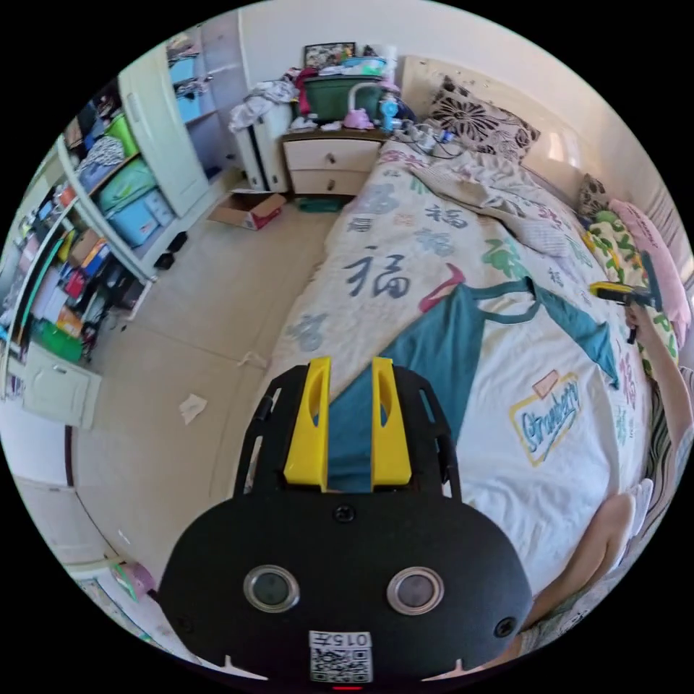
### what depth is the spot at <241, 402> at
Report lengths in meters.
0.819 meters

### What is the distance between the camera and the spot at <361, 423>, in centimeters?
27.7 centimeters

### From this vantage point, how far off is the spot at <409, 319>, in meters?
0.343 meters

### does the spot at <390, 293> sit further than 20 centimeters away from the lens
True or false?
true

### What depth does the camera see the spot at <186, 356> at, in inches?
35.4 inches

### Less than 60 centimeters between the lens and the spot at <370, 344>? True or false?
true

